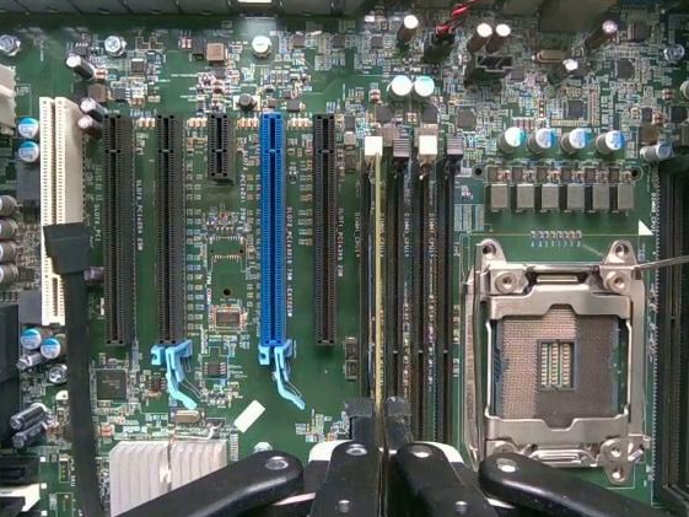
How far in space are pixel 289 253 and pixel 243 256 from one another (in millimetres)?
18

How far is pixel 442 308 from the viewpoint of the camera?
19.7 cm

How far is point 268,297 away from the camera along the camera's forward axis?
0.616 ft

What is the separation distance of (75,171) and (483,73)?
0.163m

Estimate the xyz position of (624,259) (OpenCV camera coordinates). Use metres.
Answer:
(0.117, 0.000, 0.200)

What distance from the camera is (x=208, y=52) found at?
19.2cm

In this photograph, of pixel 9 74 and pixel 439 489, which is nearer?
pixel 439 489

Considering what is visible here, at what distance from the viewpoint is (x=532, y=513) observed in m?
0.093

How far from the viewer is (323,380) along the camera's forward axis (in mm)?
199

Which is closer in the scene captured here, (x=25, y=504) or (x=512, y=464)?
(x=512, y=464)

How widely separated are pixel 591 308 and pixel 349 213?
0.105 m

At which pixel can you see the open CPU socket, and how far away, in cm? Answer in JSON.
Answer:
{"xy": [564, 356], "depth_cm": 20.0}

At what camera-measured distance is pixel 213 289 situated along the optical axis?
0.645ft

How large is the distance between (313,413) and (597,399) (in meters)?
0.118

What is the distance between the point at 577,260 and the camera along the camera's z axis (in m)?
0.201

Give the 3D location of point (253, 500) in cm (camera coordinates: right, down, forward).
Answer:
(-1.7, 4.5, 9.0)

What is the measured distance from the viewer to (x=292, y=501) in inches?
3.68

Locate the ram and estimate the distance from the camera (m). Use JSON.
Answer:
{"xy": [377, 269], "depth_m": 0.181}
